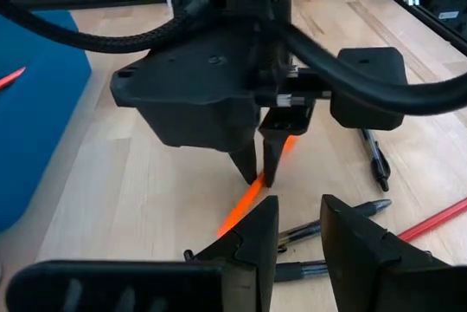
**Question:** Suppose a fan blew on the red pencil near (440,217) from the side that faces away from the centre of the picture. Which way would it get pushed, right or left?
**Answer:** left

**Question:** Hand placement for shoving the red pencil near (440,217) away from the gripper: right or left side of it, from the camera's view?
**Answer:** left

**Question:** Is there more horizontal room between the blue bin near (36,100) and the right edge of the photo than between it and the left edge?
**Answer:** yes

